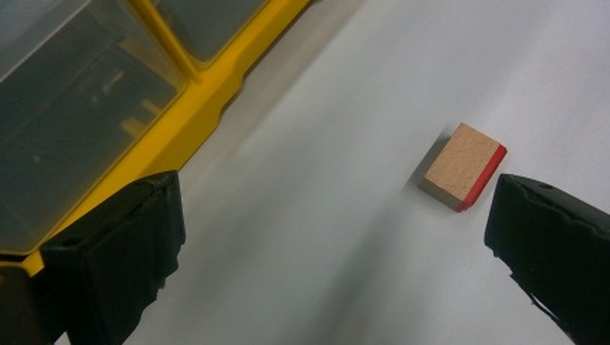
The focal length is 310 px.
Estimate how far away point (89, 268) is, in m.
0.056
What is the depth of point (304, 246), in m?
0.156
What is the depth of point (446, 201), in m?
0.150
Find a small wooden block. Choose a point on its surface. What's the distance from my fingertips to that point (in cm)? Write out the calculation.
Where the fingertips would meet: at (331, 193), depth: about 11.4 cm
Small wooden block: at (465, 166), depth: about 14.4 cm
Ahead = object depth - fingertip depth = 14.4 - 11.4 = 3.0 cm
Right of the fingertips: about 6.5 cm
Down from the fingertips: about -1.1 cm
Distance = sqrt(ahead^2 + right^2 + down^2) = sqrt(3.0^2 + 6.5^2 + (-1.1)^2) = 7.2 cm
